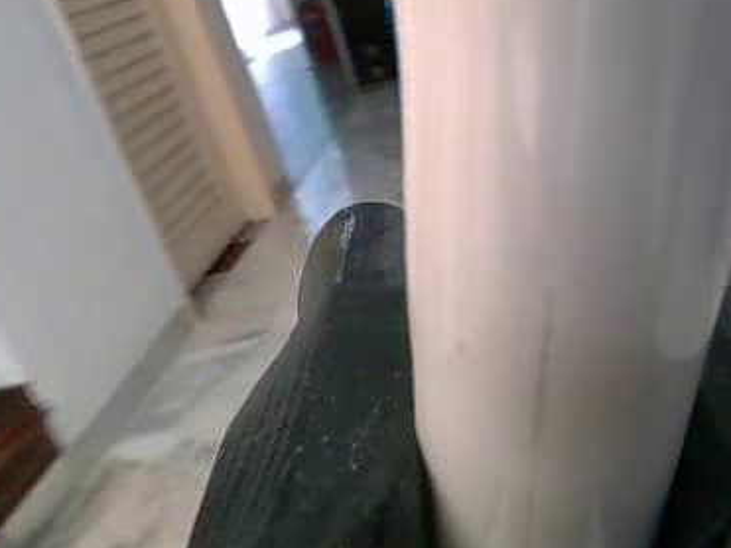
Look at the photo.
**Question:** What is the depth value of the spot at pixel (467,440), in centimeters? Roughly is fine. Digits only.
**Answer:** 6

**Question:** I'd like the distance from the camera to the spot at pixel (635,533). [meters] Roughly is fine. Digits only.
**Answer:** 0.06

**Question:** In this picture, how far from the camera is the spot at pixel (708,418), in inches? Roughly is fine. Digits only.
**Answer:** 2

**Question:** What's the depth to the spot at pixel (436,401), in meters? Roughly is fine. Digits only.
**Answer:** 0.06

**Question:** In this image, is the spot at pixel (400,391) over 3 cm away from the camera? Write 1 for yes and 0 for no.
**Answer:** 1

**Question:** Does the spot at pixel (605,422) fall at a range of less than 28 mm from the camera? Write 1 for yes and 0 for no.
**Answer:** 0

